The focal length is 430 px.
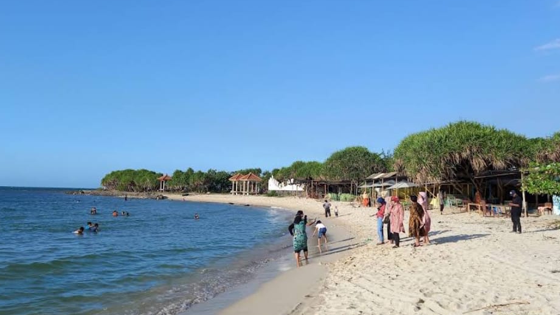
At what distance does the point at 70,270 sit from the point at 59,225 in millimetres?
15442

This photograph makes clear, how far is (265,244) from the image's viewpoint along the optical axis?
1762 centimetres

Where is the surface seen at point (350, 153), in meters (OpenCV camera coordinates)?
(8.95, -0.50, 54.30)

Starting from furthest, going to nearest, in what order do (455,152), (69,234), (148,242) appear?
1. (455,152)
2. (69,234)
3. (148,242)

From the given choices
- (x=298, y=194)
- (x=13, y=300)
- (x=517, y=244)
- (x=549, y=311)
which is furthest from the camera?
(x=298, y=194)

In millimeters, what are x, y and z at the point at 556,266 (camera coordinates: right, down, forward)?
(5157, 2035, 8083)

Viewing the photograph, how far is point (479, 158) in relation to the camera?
2453 centimetres

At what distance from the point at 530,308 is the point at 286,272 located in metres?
6.16

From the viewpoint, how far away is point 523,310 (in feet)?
18.3

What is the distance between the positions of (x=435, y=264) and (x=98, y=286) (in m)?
7.42

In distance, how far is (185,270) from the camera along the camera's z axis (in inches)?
460

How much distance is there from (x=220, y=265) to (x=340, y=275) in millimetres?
4635

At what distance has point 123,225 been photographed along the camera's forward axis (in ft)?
84.4

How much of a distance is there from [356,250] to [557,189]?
7.36m

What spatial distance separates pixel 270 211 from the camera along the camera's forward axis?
4525 cm

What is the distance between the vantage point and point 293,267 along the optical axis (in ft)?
37.5

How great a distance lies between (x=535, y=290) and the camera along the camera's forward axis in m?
6.48

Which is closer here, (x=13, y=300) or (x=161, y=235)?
(x=13, y=300)

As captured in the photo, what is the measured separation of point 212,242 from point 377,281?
10.8 meters

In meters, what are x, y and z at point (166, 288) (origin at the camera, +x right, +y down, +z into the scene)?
(-2.54, 2.93, 9.54)

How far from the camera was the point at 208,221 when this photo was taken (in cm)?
3018

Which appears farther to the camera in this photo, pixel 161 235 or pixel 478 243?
pixel 161 235

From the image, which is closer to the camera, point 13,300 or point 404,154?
point 13,300
